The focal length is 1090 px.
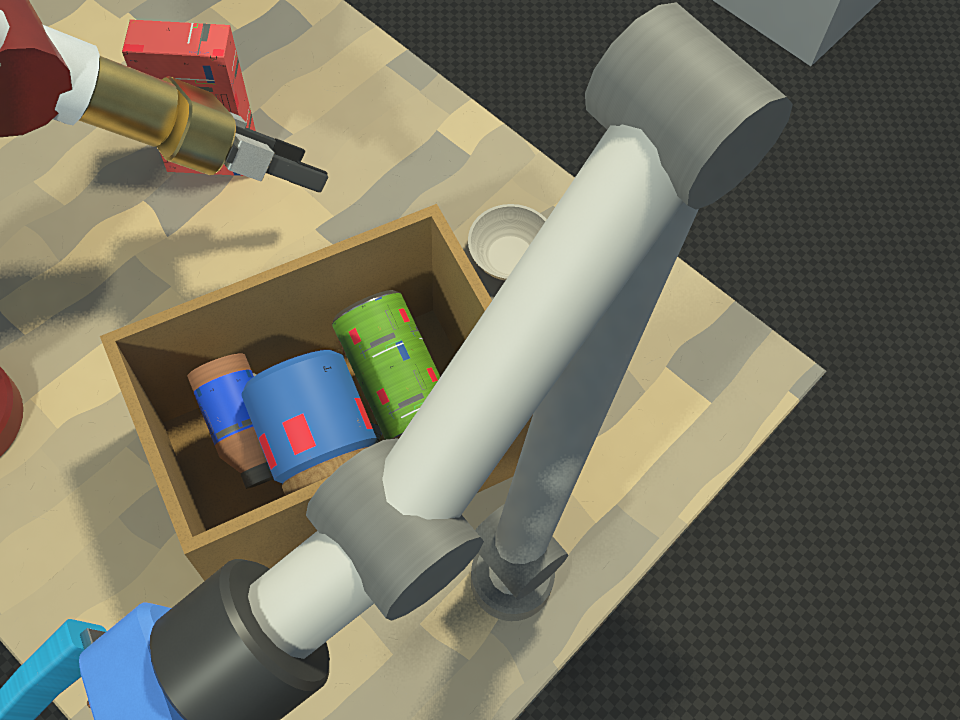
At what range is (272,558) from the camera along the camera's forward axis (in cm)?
89.5

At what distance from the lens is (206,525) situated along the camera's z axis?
980 millimetres

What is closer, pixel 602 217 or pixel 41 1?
pixel 602 217

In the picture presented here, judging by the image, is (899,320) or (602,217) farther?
(899,320)

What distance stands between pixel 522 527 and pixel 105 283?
0.55 m

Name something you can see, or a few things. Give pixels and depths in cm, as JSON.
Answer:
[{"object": "jar", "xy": [307, 418], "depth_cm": 84.1}, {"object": "bottle", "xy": [230, 416], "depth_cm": 89.5}]

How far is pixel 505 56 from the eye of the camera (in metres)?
2.16

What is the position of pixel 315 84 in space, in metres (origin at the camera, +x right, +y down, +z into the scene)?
(-0.183, -0.307, 1.212)

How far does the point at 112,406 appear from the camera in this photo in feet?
3.39

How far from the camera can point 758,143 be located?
16.88 inches

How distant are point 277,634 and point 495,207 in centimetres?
69.3

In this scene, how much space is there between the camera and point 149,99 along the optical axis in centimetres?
88.1

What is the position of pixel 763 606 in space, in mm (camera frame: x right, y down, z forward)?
(439, 382, 1686)

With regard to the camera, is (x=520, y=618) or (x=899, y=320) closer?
(x=520, y=618)

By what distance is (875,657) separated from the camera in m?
1.66

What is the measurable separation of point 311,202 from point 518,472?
1.681 ft

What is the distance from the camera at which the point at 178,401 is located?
1003mm

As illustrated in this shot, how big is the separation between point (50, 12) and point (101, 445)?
549 mm
